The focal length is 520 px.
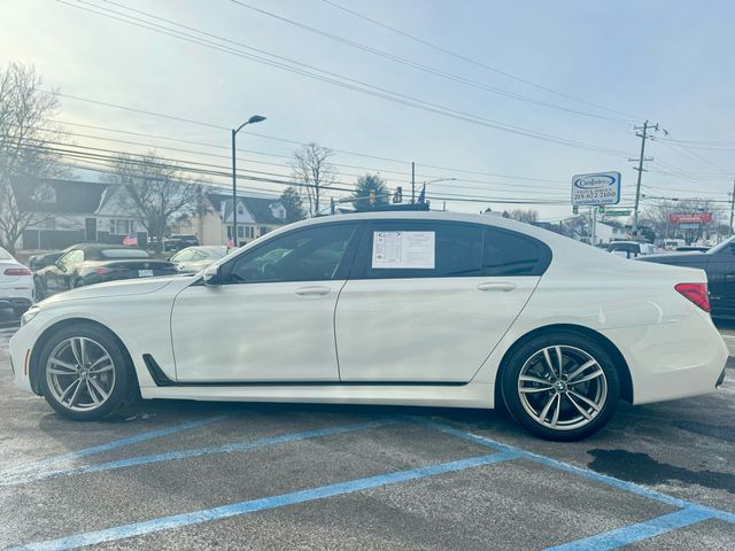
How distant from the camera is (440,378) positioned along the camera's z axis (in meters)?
3.62

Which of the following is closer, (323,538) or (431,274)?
(323,538)

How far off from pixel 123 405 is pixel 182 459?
105cm

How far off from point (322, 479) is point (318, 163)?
53746 millimetres

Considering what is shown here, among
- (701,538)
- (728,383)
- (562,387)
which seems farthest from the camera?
(728,383)

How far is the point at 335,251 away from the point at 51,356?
7.67ft

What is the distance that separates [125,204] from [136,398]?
50198 millimetres

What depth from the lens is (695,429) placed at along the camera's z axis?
152 inches

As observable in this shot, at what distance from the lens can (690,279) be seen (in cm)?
356

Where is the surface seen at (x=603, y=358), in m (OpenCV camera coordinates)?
(1.59, 0.56, 3.48)

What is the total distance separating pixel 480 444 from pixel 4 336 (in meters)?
7.35

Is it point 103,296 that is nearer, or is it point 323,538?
point 323,538

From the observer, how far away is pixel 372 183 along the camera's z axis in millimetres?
59250

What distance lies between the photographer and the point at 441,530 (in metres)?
2.48

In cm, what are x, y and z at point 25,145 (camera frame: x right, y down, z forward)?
(-1550, -591, 2341)

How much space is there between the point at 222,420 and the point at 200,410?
38 cm

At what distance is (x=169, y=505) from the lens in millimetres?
2717

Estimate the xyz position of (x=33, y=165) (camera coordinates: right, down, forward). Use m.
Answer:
(-16.79, -5.52, 25.97)

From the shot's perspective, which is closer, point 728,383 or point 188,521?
point 188,521

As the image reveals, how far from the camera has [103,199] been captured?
53.1 metres

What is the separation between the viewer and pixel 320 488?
9.52 ft

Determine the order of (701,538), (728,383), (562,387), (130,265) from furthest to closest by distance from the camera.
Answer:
(130,265) → (728,383) → (562,387) → (701,538)

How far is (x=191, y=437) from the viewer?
3.67 meters
